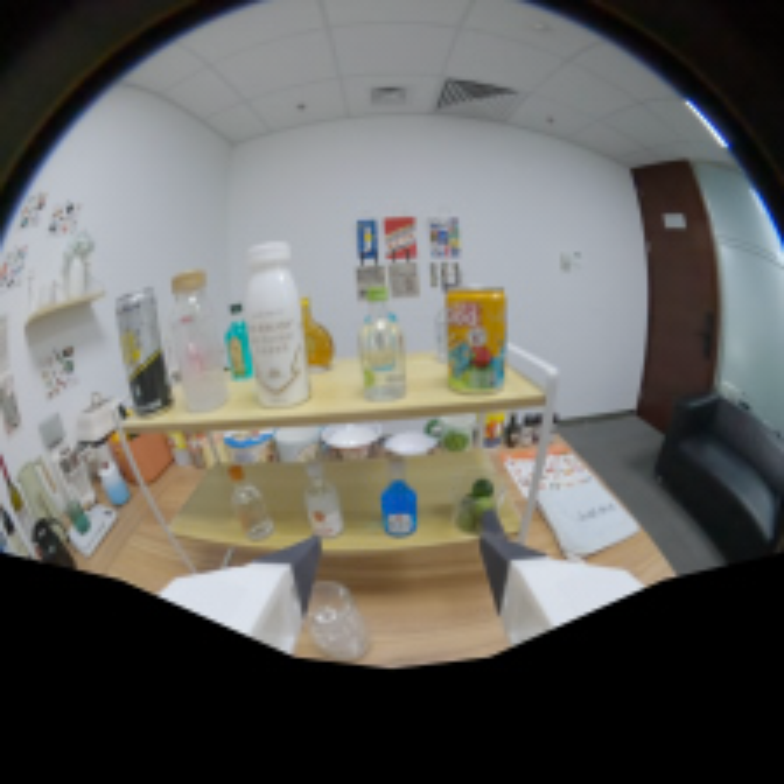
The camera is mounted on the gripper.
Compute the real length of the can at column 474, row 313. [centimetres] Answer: 8.7 cm.
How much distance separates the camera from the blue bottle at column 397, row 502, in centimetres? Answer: 31.1 cm.
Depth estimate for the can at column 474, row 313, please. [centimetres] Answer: 23.8 cm.
